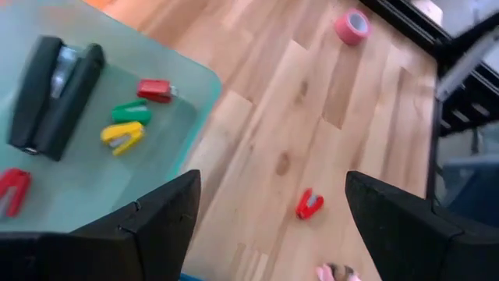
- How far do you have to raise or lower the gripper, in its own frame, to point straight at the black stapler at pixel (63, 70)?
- up by 3.8 cm
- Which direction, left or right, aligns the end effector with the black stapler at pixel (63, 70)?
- left
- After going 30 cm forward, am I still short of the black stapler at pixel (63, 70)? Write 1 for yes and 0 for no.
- 0
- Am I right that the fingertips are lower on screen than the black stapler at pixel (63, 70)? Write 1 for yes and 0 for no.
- 1
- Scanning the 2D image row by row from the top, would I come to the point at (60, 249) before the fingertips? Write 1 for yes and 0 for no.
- 0
